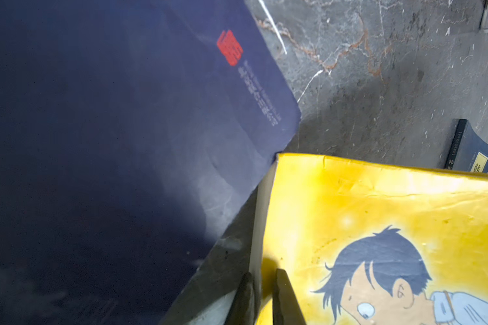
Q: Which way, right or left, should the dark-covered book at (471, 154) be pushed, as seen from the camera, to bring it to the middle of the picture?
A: left
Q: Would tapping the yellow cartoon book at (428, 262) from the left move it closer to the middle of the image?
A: no
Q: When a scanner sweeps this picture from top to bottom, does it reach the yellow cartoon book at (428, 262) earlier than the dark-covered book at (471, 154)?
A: no
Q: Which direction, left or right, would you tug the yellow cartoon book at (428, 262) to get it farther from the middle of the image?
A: right
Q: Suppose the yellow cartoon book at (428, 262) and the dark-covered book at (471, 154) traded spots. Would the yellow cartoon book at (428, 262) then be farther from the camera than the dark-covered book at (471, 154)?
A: yes
